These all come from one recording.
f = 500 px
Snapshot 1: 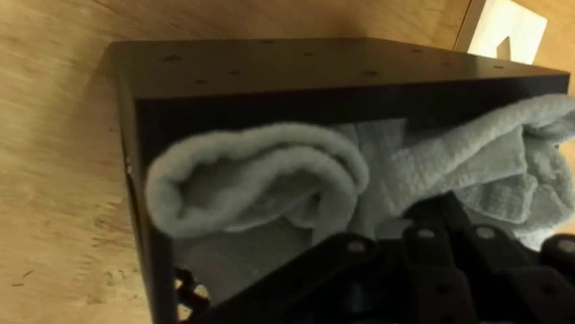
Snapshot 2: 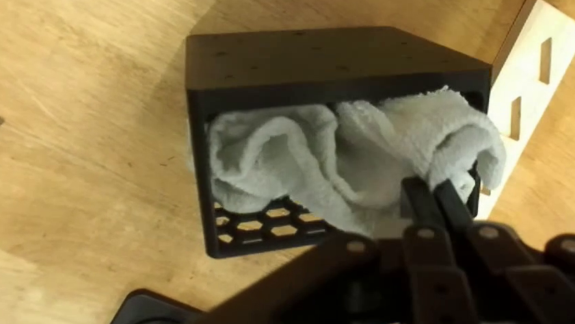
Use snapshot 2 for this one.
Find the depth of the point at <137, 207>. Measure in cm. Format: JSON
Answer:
{"estimate_cm": 35.4}
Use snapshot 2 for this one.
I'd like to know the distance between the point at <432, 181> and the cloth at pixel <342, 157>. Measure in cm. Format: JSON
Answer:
{"estimate_cm": 4.2}
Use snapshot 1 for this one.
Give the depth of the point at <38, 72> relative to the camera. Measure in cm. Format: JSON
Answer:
{"estimate_cm": 22.5}
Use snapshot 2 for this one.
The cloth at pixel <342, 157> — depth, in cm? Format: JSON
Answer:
{"estimate_cm": 19.1}
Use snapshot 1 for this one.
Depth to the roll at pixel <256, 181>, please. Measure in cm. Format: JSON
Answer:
{"estimate_cm": 11.7}
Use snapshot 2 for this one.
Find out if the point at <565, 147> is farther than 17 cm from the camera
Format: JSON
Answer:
{"estimate": true}
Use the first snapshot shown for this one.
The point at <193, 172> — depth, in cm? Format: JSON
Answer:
{"estimate_cm": 11.5}
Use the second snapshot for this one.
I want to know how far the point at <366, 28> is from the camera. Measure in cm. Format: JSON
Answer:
{"estimate_cm": 32.6}
